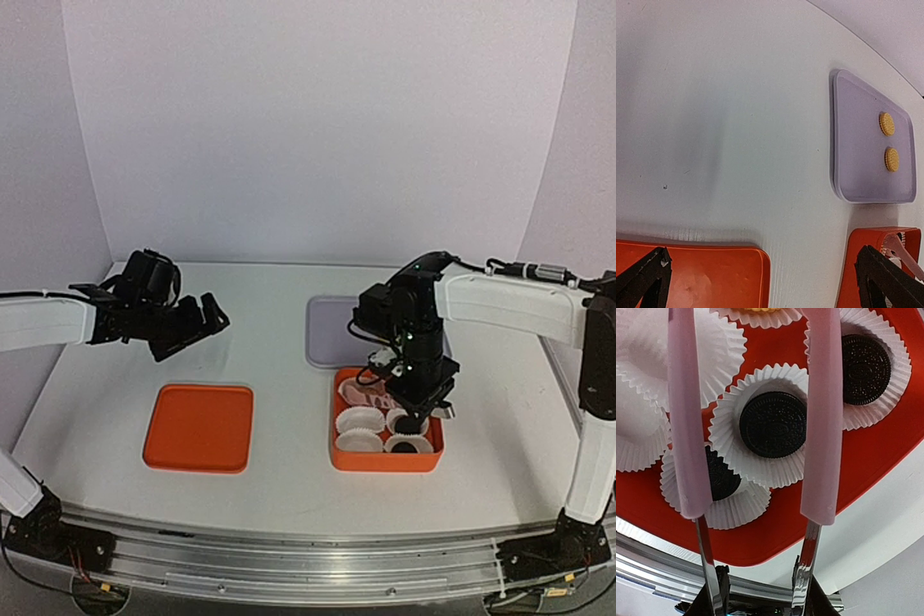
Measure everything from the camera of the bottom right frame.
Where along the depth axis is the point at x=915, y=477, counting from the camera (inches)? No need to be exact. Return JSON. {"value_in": 8}
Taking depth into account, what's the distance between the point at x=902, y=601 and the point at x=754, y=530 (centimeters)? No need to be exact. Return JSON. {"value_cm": 37}
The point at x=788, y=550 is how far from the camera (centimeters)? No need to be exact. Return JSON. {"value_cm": 25}
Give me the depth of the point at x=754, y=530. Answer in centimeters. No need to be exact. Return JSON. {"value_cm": 17}
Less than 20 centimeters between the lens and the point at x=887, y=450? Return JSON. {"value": true}
